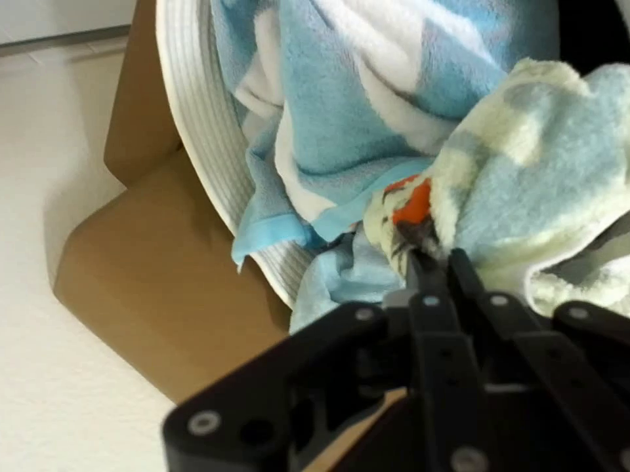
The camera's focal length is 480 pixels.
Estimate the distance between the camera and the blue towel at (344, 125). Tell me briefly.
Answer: About 33.8cm from the camera.
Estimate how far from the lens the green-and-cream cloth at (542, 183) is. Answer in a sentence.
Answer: It's roughly 15.1cm from the lens.
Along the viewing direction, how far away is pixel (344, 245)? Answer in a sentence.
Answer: It's 48.3cm away.
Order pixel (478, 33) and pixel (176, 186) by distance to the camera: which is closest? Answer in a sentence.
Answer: It's pixel (478, 33).
